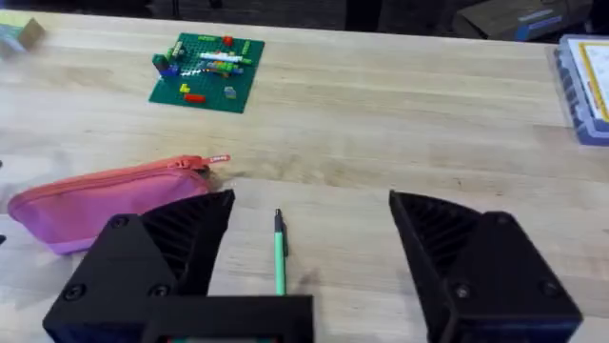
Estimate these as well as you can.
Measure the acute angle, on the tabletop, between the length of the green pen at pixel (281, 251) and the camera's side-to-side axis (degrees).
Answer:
88
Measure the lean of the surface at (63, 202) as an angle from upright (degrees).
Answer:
31
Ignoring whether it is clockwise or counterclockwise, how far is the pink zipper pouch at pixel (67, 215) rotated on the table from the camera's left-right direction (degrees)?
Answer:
16
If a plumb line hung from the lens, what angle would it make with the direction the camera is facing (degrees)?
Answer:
27
